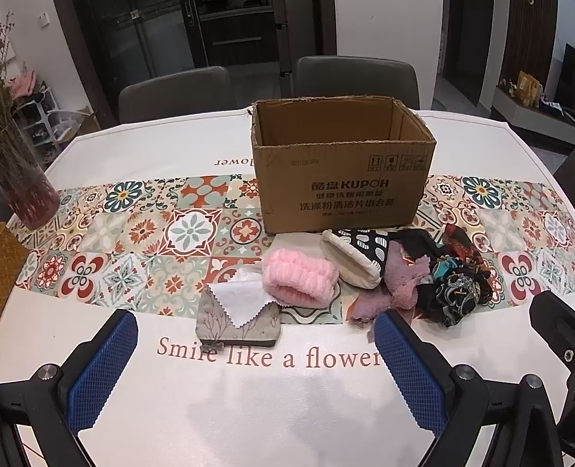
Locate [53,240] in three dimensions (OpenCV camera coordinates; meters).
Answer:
(-0.480, 0.015, 0.450)

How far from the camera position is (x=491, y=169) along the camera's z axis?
0.527m

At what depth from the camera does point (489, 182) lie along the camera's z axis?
0.496 m

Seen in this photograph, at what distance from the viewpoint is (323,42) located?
1.247 meters

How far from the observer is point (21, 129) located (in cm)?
124.9

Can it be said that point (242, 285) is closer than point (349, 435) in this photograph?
No

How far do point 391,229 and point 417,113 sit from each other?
0.458 metres

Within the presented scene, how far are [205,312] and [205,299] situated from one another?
0.055 feet

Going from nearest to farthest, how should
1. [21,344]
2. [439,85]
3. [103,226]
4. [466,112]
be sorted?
[21,344] → [103,226] → [466,112] → [439,85]

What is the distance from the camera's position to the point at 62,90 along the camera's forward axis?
4.293ft

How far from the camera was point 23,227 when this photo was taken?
1.582ft

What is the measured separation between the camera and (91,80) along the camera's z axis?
1349 mm

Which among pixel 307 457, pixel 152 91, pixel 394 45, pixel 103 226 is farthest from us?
pixel 394 45

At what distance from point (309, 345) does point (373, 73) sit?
73.9 cm

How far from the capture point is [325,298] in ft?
1.072

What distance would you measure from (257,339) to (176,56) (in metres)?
1.719

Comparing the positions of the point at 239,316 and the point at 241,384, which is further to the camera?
the point at 239,316

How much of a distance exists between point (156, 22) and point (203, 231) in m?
1.547

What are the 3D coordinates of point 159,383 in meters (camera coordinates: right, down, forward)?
(-0.150, 0.184, 0.290)

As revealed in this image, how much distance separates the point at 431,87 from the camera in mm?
1378

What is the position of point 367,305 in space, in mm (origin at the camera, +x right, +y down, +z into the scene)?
(97, 86, 328)

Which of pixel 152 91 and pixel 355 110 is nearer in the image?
pixel 355 110

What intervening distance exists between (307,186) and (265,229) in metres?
0.098
